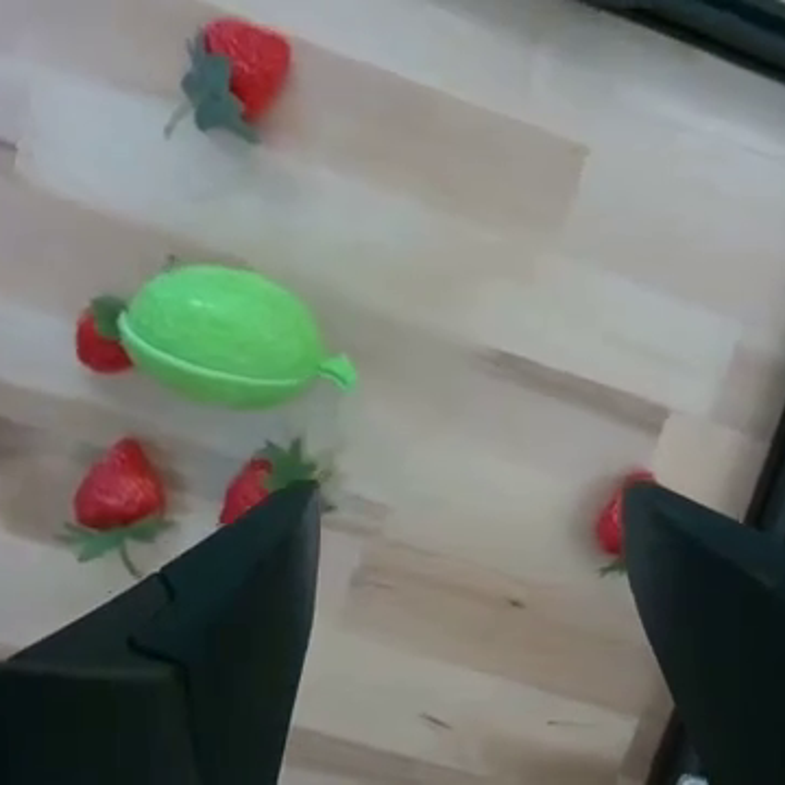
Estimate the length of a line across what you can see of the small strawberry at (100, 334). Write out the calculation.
Actual size ≈ 2.7 cm
Opposite edges: (96, 300), (106, 371)
Size in pixels = √((106 − 96)² + (371 − 300)²) = 72 px
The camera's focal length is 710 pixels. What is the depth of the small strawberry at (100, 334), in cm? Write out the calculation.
Distance = focal length × actual size ÷ size in pixels = 710 × 2.7 ÷ 72 = 26.6 cm
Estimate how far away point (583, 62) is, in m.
0.282
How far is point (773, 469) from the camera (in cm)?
29.8
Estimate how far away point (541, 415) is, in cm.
29.3
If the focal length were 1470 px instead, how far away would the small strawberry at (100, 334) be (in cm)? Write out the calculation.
Distance = focal length × actual size ÷ size in pixels = 1470 × 2.7 ÷ 72 = 55.1 cm
